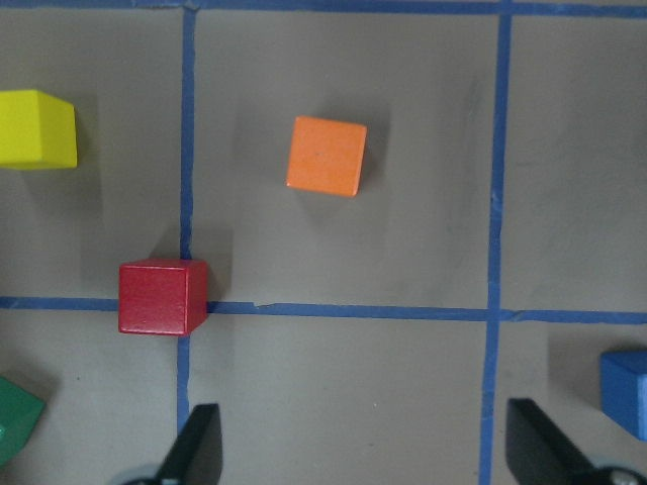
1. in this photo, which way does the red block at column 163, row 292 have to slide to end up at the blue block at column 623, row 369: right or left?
Right.
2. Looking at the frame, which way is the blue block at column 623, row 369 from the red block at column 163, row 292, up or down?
Down.
